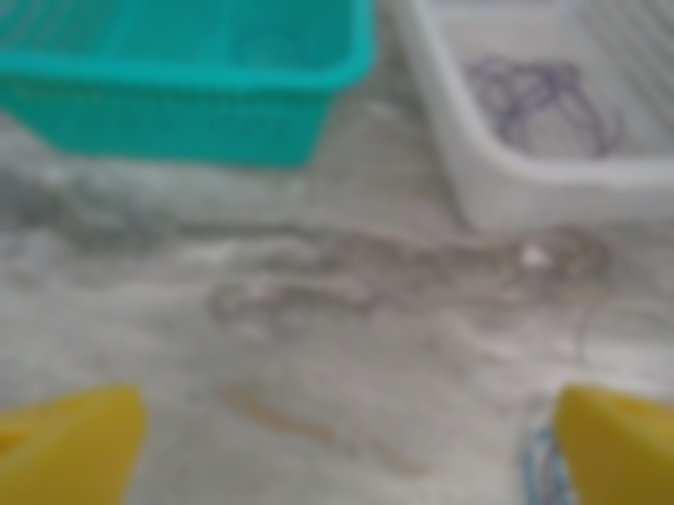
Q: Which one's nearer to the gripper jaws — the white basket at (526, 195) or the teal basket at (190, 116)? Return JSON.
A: {"estimate": "white basket"}
